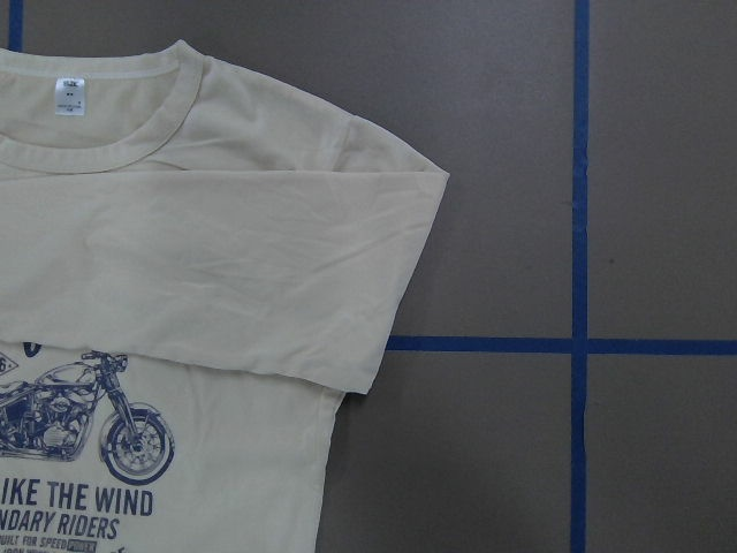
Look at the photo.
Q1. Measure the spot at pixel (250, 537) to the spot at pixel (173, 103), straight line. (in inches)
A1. That's roughly 11.8 in.

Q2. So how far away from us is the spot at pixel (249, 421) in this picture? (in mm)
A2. About 358 mm from the camera.

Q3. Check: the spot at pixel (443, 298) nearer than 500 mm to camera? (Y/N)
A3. Y

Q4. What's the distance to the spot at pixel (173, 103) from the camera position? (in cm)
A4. The depth is 36.9 cm.

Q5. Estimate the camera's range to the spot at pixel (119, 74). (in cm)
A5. It's about 37.3 cm away.

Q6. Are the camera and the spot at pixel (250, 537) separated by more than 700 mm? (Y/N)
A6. N

